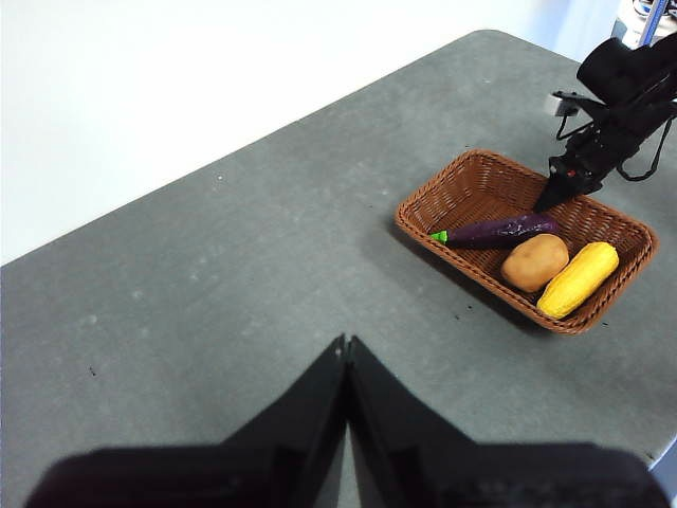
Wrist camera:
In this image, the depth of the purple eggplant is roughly 66 cm.
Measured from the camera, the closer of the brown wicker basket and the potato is the potato.
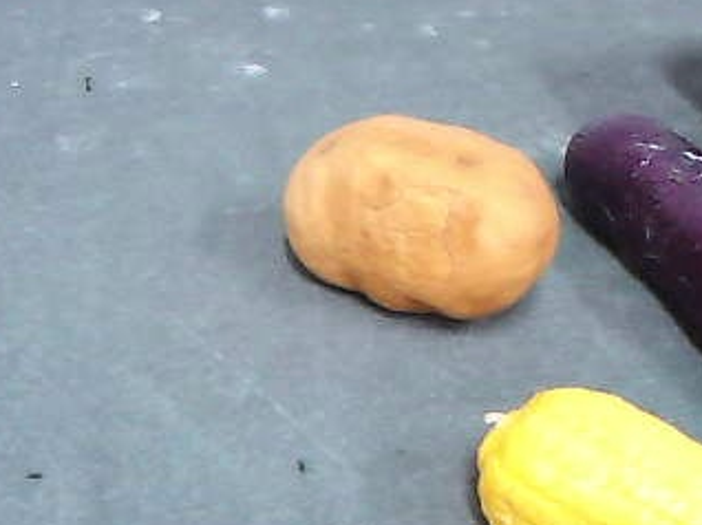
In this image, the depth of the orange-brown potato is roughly 30 cm.
